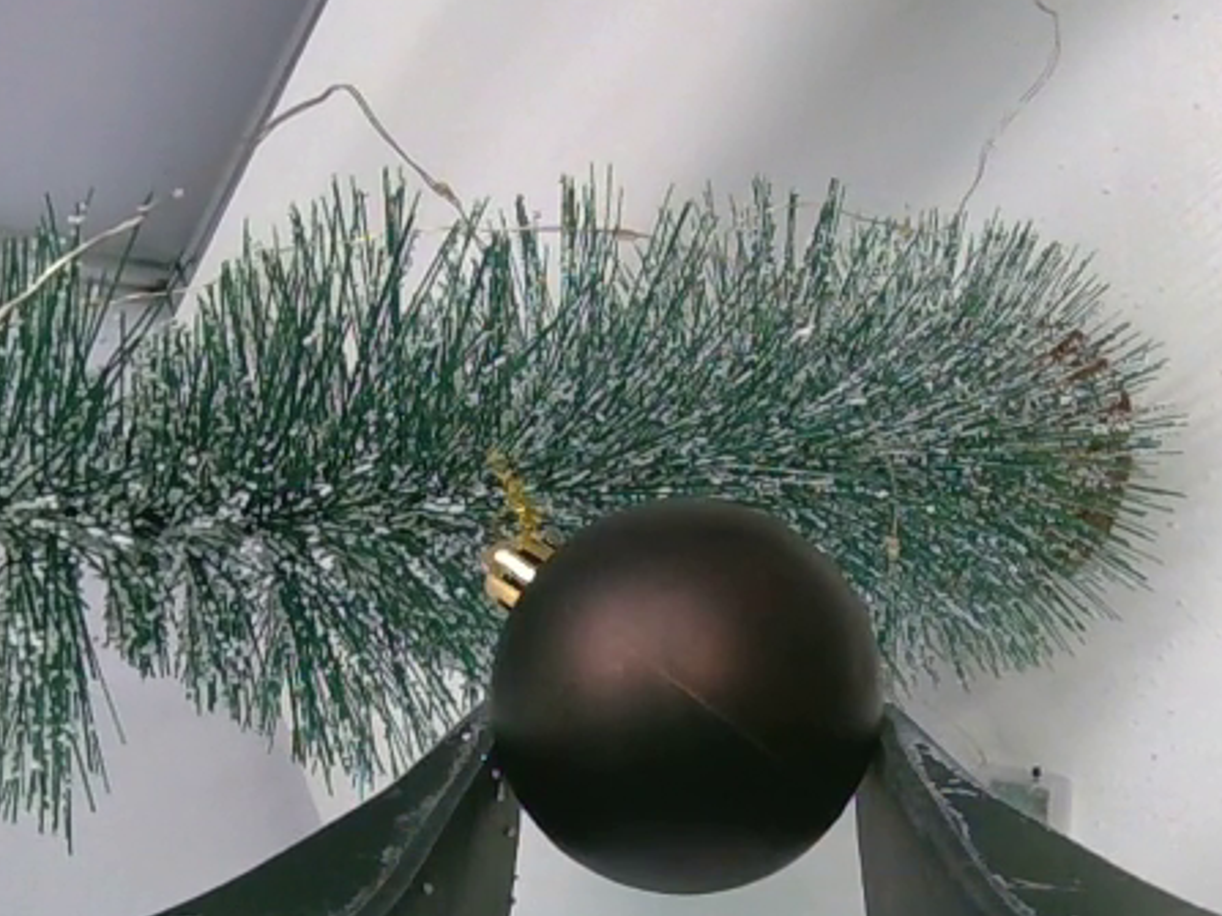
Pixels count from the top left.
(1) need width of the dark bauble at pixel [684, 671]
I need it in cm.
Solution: 4.6 cm
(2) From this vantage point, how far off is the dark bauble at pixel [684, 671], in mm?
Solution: 119 mm
